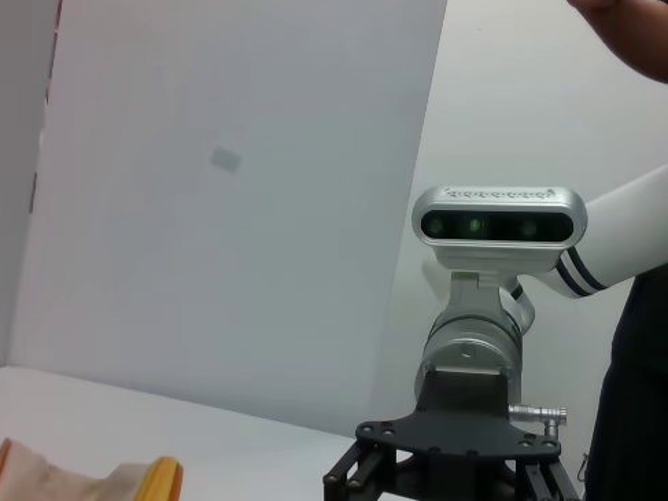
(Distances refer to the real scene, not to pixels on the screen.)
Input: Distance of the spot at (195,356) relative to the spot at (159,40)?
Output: roughly 34.6 cm
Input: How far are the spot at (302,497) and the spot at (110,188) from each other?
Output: roughly 42.3 cm
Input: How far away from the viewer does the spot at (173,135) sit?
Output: roughly 92.0 cm
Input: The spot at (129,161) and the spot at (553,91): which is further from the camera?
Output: the spot at (553,91)
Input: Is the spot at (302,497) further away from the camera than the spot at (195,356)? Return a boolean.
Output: false
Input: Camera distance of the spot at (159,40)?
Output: roughly 91.9 cm
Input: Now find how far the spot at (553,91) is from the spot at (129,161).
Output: roughly 153.5 cm
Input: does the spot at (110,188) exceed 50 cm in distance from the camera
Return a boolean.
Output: true
